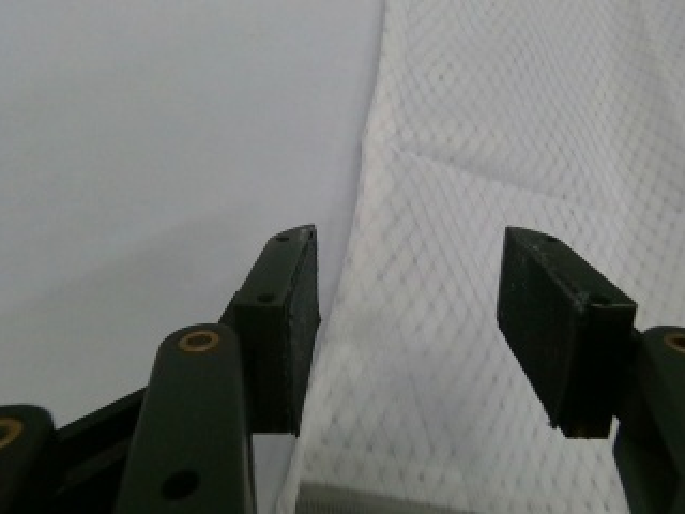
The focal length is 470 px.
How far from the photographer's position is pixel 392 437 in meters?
0.132

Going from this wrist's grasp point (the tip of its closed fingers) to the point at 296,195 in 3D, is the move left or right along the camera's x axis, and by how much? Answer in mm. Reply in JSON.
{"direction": "left", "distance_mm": 30}

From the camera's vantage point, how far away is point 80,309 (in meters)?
0.129

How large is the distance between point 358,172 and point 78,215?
0.293 feet

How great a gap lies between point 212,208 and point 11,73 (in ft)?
0.252

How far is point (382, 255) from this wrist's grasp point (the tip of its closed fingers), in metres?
0.042

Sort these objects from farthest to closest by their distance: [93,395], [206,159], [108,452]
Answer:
[206,159]
[93,395]
[108,452]

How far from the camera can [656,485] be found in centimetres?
6.2

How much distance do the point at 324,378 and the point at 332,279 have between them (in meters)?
0.031

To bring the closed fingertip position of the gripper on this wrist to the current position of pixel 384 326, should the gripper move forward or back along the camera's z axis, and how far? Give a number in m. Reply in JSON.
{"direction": "forward", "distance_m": 0.033}

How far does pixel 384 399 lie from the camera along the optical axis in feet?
0.445

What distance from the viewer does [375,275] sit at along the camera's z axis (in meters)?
0.150

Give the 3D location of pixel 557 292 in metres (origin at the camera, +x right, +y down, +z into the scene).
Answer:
(0.037, 0.006, 0.078)

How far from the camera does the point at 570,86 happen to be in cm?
20.4

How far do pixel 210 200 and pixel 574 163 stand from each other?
0.472 ft

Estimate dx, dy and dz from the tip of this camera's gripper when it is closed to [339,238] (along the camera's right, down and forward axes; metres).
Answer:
(-0.016, -0.008, 0.044)

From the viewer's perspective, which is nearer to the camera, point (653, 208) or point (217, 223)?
point (217, 223)

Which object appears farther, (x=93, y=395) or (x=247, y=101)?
(x=247, y=101)

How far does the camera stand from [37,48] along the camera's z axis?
156mm

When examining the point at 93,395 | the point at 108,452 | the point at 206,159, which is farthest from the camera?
the point at 206,159

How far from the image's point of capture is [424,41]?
19.4 cm

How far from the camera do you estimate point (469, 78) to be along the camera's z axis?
193 mm

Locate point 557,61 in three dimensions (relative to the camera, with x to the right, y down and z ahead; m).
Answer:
(0.099, -0.090, 0.209)

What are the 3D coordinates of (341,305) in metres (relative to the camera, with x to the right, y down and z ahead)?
(0.000, 0.015, 0.144)

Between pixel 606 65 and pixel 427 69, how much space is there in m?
0.097

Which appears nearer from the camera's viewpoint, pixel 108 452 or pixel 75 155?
pixel 108 452

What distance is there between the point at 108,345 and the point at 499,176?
0.144 metres
